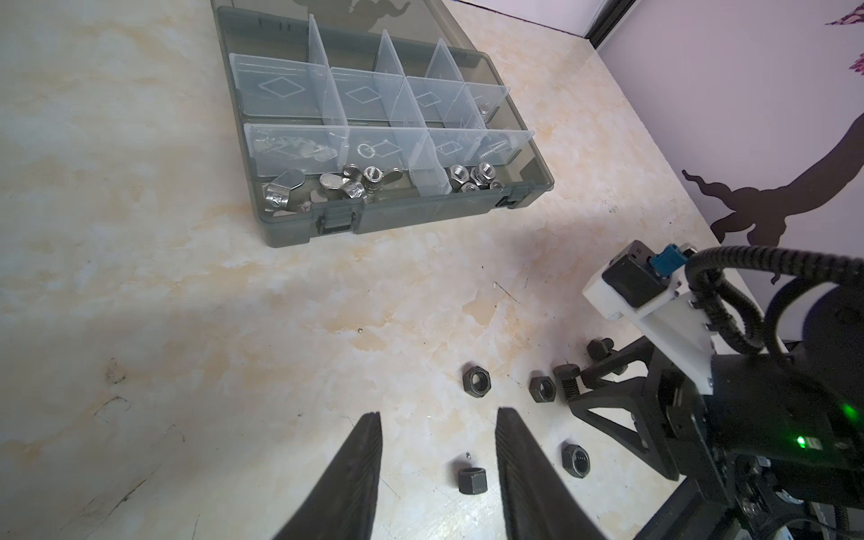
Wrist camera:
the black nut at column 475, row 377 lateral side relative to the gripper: right
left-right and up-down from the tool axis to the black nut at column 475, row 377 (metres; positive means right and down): 0.037, 0.115
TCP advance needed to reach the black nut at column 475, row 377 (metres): 0.127
